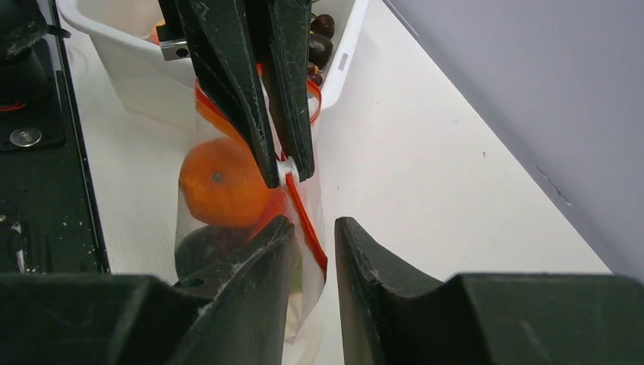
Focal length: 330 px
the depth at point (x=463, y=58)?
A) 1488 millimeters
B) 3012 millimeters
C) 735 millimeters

C

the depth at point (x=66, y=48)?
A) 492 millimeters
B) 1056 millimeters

A

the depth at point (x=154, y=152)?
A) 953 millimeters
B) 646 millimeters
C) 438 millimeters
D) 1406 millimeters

C

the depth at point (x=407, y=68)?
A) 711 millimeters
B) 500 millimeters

A

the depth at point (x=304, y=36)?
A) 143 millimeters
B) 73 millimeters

A

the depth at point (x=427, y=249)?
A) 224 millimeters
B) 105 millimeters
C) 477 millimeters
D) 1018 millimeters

C

